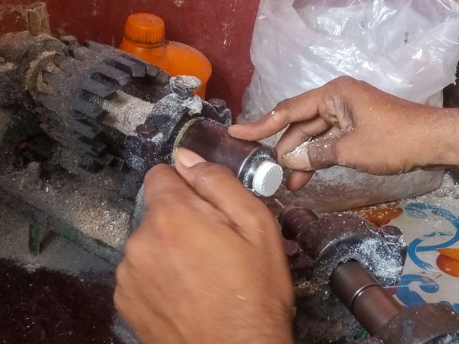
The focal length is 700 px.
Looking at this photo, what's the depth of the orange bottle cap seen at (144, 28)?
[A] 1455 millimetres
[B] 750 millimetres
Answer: B
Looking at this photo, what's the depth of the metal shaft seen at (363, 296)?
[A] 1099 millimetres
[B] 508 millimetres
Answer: B
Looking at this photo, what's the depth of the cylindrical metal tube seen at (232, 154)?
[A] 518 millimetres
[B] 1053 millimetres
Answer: A
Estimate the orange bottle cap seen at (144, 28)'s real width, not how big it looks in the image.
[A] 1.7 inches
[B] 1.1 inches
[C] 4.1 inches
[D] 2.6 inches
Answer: A
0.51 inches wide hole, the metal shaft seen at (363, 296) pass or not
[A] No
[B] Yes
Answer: A
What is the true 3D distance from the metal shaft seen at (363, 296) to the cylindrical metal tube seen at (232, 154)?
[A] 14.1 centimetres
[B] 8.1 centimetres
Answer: A
